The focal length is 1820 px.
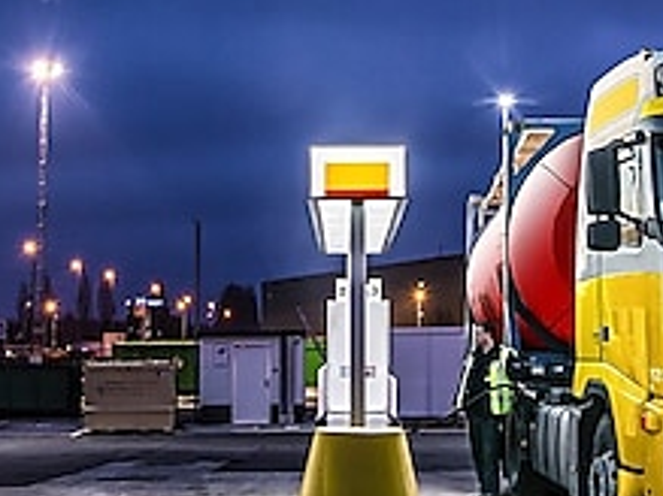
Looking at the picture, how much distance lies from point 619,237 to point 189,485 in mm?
9911

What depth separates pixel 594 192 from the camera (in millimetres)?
11154

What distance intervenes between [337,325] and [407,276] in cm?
6097

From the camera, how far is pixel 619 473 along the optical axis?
11342 millimetres

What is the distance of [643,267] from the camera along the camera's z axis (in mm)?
10855

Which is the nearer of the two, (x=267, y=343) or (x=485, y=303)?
(x=485, y=303)

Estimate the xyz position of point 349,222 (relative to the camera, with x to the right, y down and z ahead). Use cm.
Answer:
(12, -16, 1169)

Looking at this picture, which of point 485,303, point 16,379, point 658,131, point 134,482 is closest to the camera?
point 658,131

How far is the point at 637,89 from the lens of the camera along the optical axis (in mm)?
11389

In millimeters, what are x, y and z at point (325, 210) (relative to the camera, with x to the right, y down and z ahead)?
(-37, -240, 11616)

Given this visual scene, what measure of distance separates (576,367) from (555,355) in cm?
76

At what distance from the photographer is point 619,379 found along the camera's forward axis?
11.4 meters

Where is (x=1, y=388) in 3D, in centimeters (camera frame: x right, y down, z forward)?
(-749, 320, 4151)

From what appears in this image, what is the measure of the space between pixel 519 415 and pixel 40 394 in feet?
90.7

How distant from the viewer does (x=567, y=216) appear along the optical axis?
13331 mm

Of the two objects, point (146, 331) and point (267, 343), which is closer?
point (267, 343)

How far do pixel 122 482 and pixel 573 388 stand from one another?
8742mm

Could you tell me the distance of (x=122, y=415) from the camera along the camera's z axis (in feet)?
112

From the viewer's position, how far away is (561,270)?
530 inches

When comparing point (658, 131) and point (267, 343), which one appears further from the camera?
point (267, 343)

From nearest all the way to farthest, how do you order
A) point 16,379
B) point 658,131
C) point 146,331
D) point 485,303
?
point 658,131, point 485,303, point 16,379, point 146,331

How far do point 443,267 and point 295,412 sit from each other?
34840 millimetres

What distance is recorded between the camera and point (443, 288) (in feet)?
236
